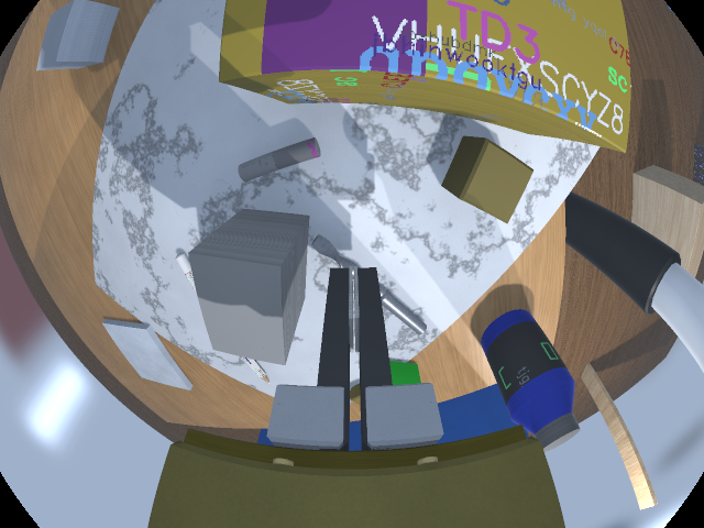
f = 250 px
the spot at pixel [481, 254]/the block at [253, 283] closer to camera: The block at [253, 283]
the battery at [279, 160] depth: 11.6 cm
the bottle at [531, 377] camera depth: 12.2 cm
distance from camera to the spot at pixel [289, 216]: 13.6 cm
